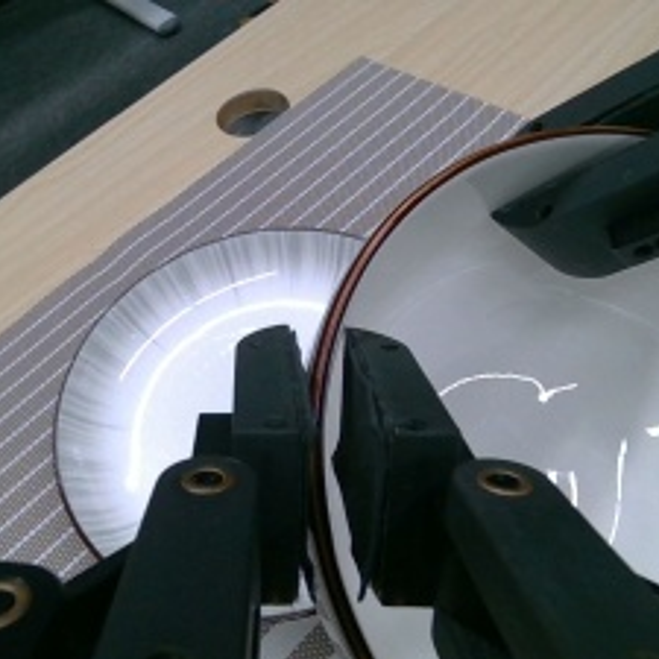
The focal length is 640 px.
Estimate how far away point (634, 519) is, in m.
0.143
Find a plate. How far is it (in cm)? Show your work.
Position in the image: (142, 382)
Endpoints: (61, 484), (306, 231)
Size in pixels = sqrt((306 - 61)**2 + (484 - 231)**2) = 352 px
True size ~ 16.1 cm
Distance from the camera = focal length * true size / size in pixels = 640 * 16.1 / 352 = 29.3 cm
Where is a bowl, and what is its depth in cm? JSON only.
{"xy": [637, 440], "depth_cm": 14.6}
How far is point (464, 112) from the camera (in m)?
0.382
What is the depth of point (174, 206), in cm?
38.6
